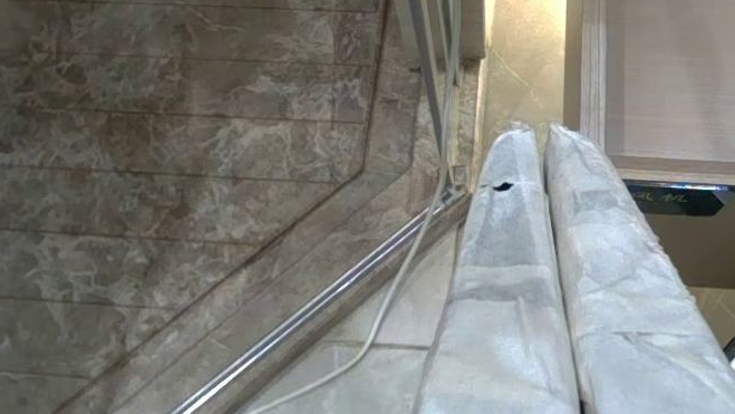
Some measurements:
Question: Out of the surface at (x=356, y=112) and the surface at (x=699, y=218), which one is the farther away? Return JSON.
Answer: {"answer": "surface at (x=356, y=112)"}

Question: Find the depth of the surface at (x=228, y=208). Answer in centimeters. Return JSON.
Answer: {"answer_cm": 78.3}

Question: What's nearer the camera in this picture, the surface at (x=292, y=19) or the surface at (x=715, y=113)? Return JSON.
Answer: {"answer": "surface at (x=715, y=113)"}

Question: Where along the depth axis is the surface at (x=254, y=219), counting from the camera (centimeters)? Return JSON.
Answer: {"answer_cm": 77.5}

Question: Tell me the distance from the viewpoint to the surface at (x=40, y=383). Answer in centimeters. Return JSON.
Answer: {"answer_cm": 74.8}

